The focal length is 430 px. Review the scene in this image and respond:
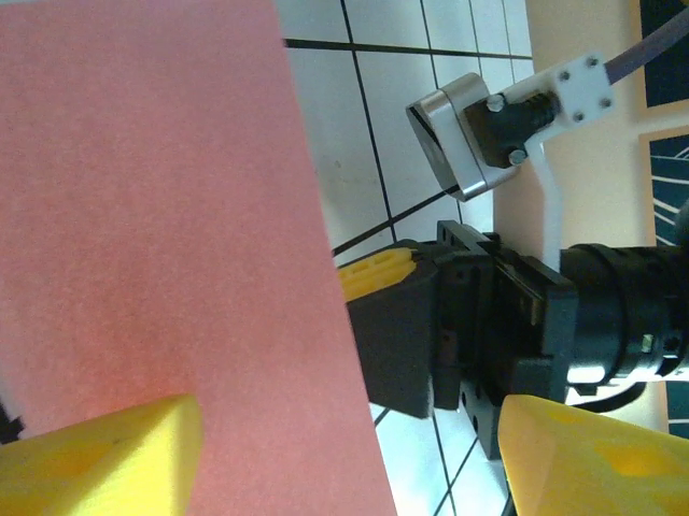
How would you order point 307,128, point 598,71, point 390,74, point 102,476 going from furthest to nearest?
point 390,74 → point 307,128 → point 598,71 → point 102,476

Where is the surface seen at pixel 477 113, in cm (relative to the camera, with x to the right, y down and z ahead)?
(4.5, -4.9, 14.1)

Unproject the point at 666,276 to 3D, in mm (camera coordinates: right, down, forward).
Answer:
(127, 6, 165)

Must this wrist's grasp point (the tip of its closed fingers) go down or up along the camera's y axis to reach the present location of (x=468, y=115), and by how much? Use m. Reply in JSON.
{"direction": "up", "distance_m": 0.084}

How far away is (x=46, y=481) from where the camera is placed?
0.201 feet

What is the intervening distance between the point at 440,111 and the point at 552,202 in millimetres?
50

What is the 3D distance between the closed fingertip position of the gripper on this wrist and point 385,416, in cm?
16.5

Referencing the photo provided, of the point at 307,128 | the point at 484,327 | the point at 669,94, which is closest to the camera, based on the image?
the point at 484,327

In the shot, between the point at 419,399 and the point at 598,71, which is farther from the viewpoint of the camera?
the point at 419,399

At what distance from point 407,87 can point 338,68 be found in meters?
0.07

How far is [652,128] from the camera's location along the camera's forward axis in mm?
534

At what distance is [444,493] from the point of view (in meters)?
0.30

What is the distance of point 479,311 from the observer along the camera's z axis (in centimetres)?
15.8

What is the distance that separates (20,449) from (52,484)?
1.3cm

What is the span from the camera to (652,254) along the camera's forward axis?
0.17 m

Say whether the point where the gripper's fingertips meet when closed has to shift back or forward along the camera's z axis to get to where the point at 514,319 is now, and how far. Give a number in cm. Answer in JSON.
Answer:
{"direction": "forward", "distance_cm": 5.5}

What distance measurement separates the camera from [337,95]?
220 mm

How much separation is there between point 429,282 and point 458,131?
0.176 feet

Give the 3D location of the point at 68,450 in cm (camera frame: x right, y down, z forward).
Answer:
(-4.6, 3.2, 7.1)

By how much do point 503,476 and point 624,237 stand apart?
1.283 feet

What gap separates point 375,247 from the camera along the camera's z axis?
244 mm

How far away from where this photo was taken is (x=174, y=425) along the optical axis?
0.08 metres

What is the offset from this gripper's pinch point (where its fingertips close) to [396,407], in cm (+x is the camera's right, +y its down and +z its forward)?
(2.0, 2.4, 7.3)

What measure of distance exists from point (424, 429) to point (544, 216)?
18.5cm

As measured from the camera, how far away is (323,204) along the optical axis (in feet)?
0.69

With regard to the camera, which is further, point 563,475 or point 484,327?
point 484,327
